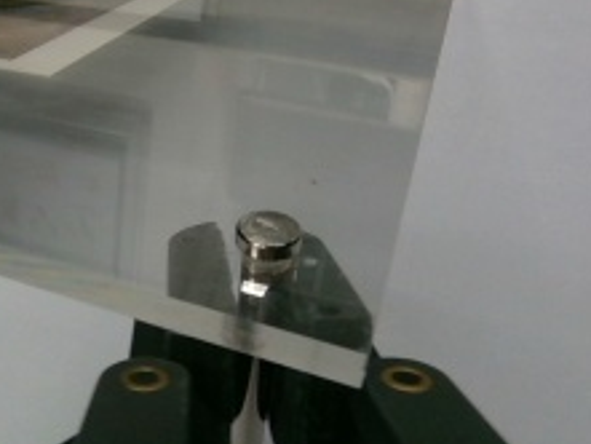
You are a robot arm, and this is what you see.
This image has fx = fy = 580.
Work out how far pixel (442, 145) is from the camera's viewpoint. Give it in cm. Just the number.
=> 18.8
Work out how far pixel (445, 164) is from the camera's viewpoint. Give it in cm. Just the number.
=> 18.2
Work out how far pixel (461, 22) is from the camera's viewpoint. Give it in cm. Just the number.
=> 23.8
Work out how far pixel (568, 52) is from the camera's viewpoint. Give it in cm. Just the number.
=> 22.5
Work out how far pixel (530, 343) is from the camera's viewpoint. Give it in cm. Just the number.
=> 14.1
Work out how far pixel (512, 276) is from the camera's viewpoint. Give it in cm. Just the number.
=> 15.4
